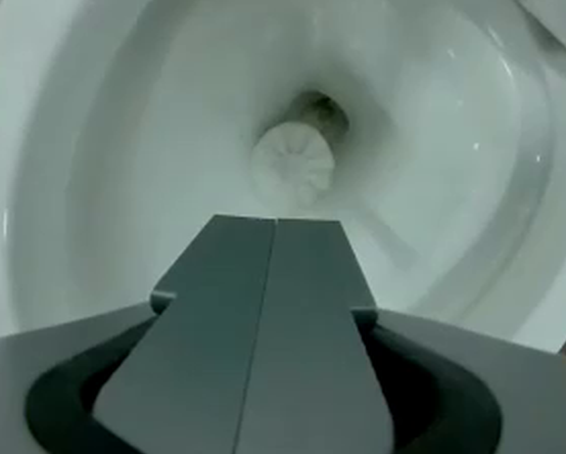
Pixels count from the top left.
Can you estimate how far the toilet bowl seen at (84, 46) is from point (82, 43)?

I get 0.002 meters.

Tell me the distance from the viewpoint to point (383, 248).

0.283 meters or so.

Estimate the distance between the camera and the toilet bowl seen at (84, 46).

The depth is 0.108 meters.

